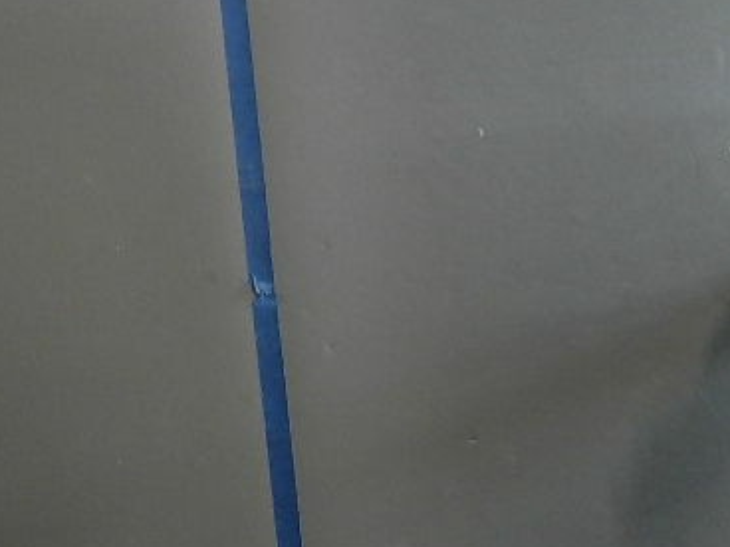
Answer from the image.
By my estimate, point x=280, y=139 is thirty-five centimetres from the camera.
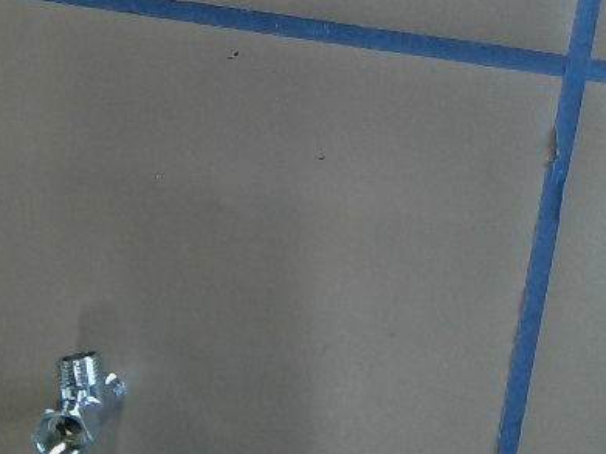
By my estimate, point x=61, y=152 is thirty-five centimetres from the camera.
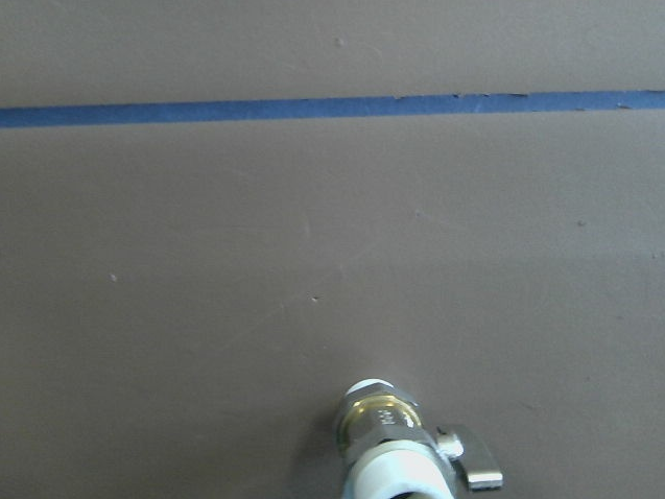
By my estimate, point x=103, y=250 is twenty-four centimetres from the camera.
